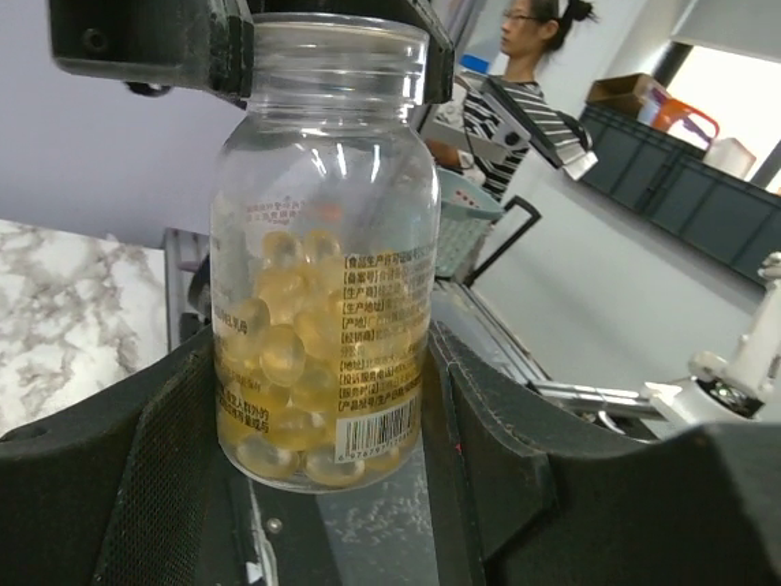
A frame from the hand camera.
Tell me the width of the jar in the real world. [mm]
=> ~45 mm
Need the jar's length. [mm]
=> ~93 mm
